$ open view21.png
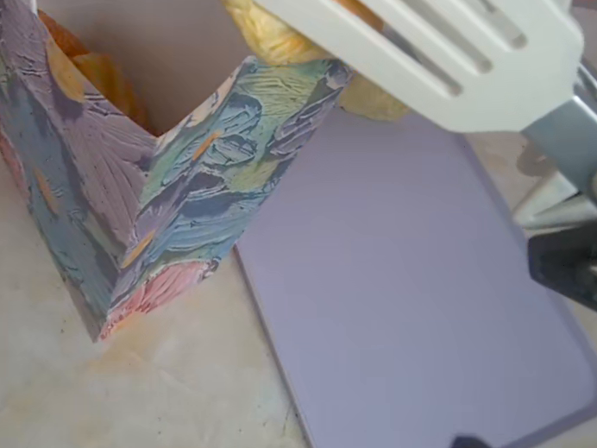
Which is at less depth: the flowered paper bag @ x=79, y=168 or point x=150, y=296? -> the flowered paper bag @ x=79, y=168
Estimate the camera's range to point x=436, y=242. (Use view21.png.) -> about 22.4 inches
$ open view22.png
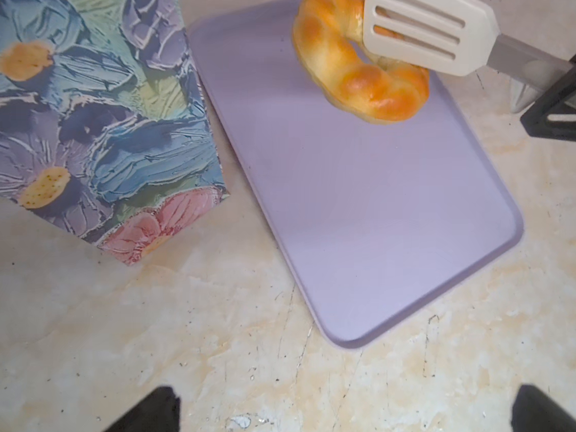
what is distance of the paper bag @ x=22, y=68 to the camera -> about 6.2 inches
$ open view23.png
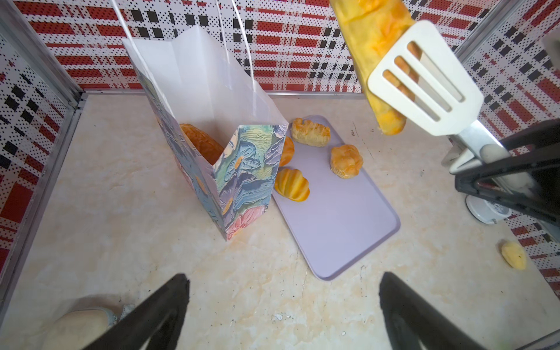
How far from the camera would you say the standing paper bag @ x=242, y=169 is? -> about 10.3 inches
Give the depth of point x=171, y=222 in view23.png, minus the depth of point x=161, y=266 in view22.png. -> 2.3 inches
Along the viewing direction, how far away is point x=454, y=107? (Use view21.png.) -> about 6.6 inches
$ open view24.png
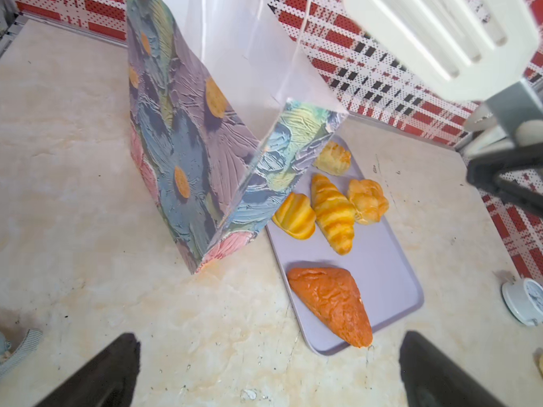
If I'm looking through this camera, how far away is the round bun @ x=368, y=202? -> about 20.1 inches
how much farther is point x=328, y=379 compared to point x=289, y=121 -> about 7.8 inches
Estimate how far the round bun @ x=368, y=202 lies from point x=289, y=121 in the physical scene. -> about 14.5 inches
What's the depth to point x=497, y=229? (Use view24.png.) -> about 30.7 inches
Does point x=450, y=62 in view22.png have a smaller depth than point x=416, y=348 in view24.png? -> no
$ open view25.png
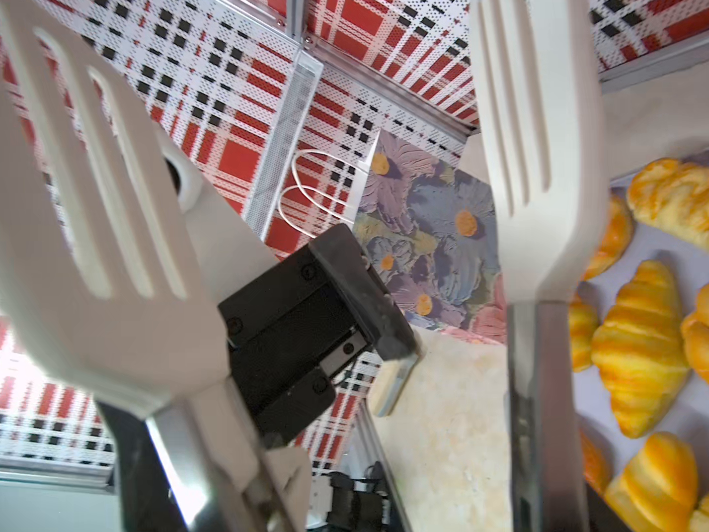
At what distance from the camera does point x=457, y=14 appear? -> about 19.7 inches
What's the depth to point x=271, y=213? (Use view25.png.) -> about 29.8 inches
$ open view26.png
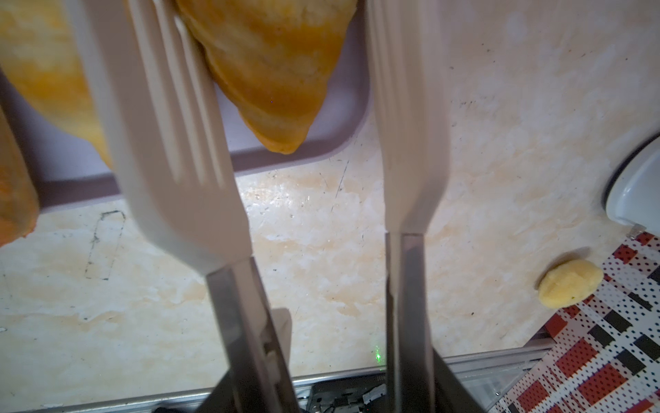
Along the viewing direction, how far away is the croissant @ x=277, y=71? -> about 3.3 inches
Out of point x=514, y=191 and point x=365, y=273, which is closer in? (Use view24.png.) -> point x=514, y=191
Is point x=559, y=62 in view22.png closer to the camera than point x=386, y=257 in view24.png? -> yes
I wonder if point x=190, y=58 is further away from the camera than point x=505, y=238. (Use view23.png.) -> no
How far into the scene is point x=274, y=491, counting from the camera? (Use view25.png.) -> about 2.7 inches
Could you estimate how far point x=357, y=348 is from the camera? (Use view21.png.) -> about 19.7 inches
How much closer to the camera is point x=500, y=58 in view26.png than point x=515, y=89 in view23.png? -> 17.3 inches
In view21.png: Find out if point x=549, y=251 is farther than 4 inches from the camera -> yes
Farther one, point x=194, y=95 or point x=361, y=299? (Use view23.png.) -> point x=361, y=299
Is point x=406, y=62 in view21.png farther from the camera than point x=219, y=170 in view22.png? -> no
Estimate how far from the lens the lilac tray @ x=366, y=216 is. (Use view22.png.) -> about 14.3 inches
